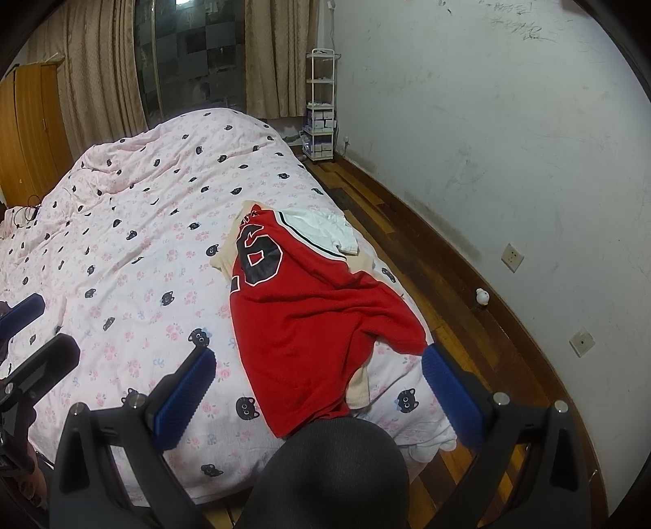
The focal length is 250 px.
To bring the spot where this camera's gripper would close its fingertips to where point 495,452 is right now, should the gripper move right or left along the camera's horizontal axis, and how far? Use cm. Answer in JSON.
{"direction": "right", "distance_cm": 4.6}

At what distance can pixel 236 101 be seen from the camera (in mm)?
1683

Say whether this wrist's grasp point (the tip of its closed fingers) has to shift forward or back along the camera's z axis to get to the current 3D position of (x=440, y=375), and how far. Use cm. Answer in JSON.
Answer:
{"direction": "back", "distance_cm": 3.8}

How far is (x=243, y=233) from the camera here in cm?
41.9

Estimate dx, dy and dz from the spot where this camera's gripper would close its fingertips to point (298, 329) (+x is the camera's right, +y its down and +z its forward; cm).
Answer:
(-2.6, 3.3, 18.2)

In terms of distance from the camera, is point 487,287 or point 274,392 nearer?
point 274,392

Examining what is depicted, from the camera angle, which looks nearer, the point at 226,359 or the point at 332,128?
the point at 226,359

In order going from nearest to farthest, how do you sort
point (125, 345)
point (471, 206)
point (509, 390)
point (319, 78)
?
point (125, 345)
point (509, 390)
point (471, 206)
point (319, 78)

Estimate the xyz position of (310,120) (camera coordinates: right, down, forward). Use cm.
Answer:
(-5.9, -128.2, 178.9)

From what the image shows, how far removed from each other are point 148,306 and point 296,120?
2.169 m

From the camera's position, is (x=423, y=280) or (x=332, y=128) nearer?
(x=423, y=280)

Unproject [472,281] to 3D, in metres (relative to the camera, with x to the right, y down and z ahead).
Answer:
(0.720, 0.029, 1.006)

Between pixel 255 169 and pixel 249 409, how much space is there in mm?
635

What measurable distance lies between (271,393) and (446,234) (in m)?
1.153

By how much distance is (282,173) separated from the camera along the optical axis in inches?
25.45

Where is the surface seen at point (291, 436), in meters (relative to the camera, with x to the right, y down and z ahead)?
(-0.034, 0.207, 0.273)

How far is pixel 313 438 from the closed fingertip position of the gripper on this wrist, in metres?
0.185

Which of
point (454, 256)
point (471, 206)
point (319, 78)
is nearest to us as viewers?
point (471, 206)

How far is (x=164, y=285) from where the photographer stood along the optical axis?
392mm

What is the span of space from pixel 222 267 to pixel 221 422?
245 mm

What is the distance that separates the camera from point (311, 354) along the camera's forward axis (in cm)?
29.0

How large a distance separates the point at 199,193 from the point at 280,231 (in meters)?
0.394

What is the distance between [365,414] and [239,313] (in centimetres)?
22.3

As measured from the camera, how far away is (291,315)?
32.1 cm

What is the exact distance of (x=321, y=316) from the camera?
0.314 metres

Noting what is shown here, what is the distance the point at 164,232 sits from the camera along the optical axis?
49.1 centimetres

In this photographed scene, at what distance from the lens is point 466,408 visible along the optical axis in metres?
0.066
